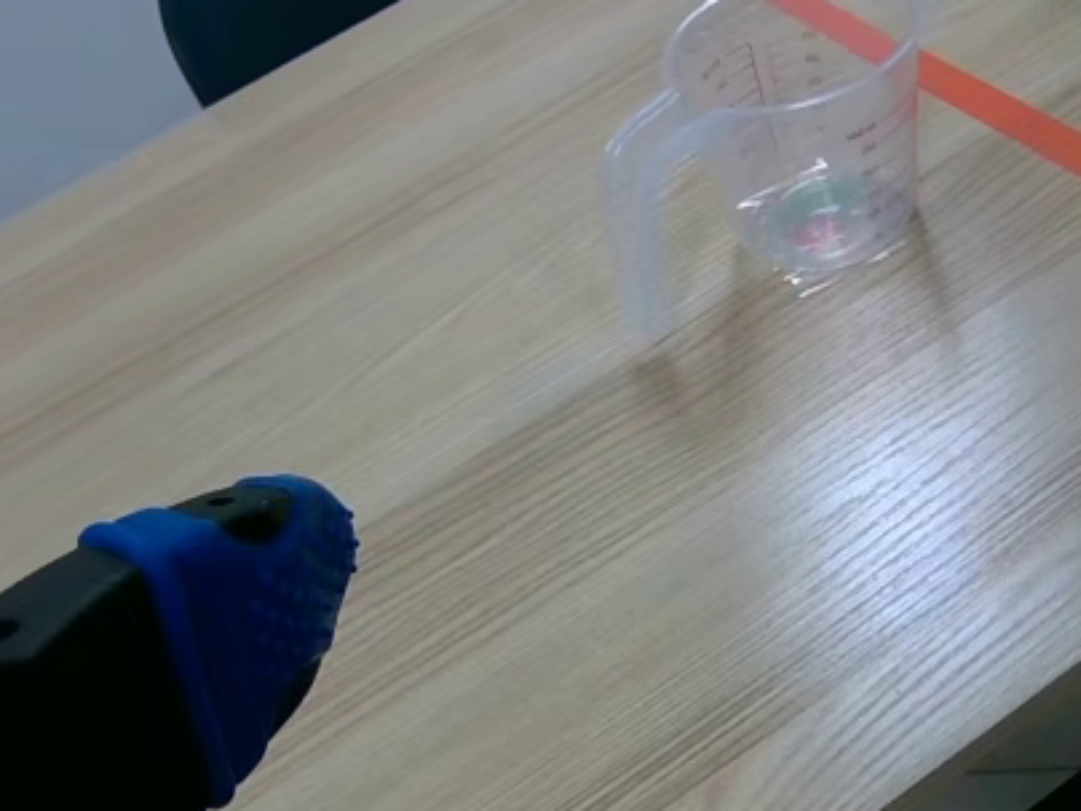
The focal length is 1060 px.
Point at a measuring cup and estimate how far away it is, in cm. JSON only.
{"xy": [798, 124], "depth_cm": 35.2}
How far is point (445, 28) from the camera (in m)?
0.622
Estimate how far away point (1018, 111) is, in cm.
44.3
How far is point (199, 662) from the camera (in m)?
0.085
